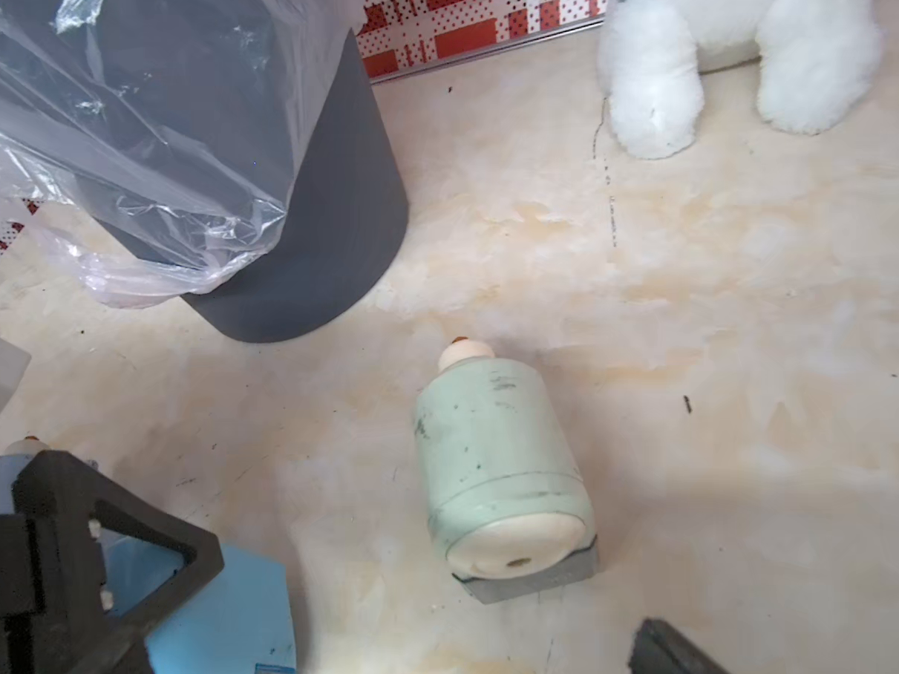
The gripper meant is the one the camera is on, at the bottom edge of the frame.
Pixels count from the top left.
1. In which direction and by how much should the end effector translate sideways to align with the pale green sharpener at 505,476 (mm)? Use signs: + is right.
+37
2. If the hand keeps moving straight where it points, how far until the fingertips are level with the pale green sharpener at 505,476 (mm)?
69
